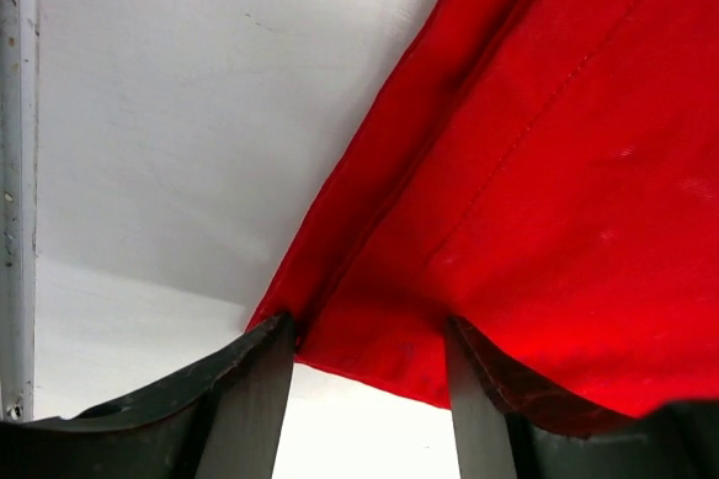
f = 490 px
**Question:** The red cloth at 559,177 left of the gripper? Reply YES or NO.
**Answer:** NO

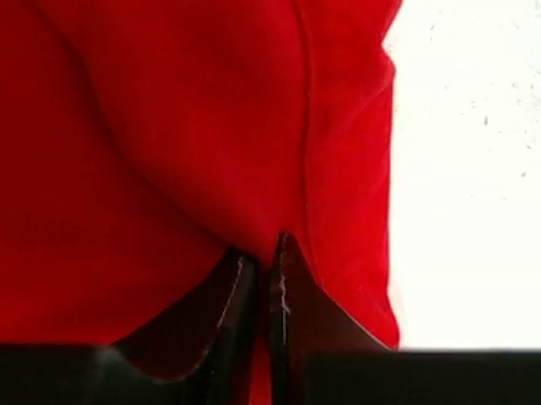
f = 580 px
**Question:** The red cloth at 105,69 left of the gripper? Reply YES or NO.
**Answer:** YES

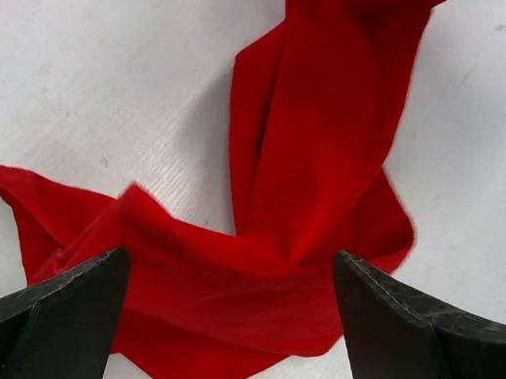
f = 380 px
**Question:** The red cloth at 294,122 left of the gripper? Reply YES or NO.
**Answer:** NO

